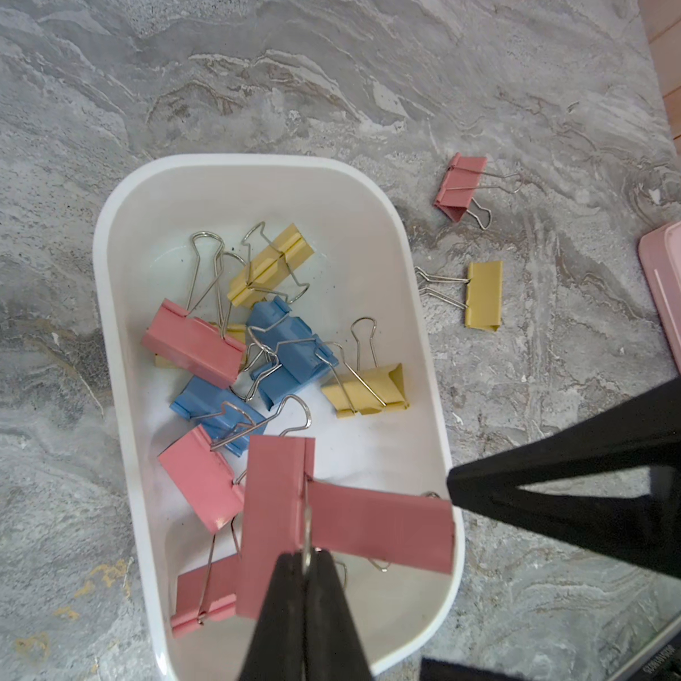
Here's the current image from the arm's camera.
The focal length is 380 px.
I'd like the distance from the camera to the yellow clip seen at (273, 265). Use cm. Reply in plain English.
Looking through the camera, the yellow clip seen at (273, 265) is about 20.1 centimetres away.
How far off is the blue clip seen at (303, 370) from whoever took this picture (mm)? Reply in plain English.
Measured from the camera, the blue clip seen at (303, 370) is 227 millimetres away.
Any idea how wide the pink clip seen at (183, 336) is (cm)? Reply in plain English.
To grasp the pink clip seen at (183, 336), the gripper must open about 2.5 centimetres.
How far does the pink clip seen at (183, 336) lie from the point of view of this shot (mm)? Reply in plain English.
The pink clip seen at (183, 336) is at a depth of 199 millimetres.
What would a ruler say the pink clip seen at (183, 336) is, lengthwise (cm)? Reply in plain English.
The longest visible dimension of the pink clip seen at (183, 336) is 5.0 centimetres.
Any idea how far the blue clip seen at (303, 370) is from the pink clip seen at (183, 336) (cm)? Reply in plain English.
The blue clip seen at (303, 370) and the pink clip seen at (183, 336) sit about 7.1 centimetres from each other.
